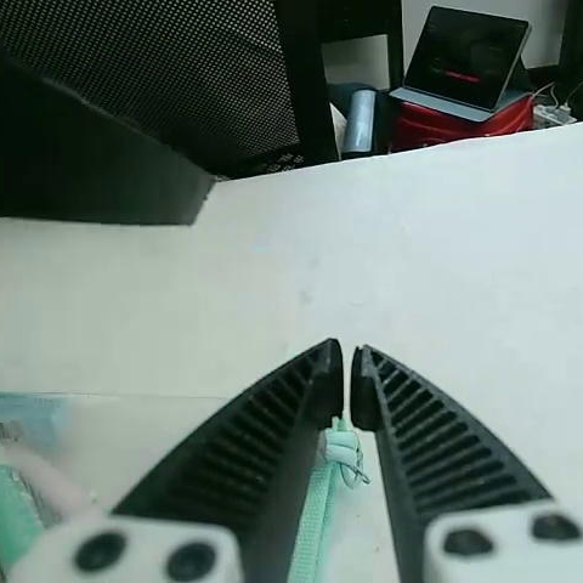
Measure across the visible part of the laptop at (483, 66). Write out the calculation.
Actual size ≈ 22.4 cm
Edge pixels: (417, 47), (527, 79)
Apparent size = √((527 − 417)² + (79 − 47)²) = 115 px
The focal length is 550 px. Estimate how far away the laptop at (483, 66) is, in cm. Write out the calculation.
Depth = focal length × actual size / apparent size = 550 × 22.4 / 115 = 107.1 cm
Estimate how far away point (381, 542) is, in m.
0.225
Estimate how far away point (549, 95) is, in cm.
158.6
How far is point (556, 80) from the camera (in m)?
1.592
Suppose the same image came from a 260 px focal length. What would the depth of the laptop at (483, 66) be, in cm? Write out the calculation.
Depth = focal length × actual size / apparent size = 260 × 22.4 / 115 = 50.6 cm
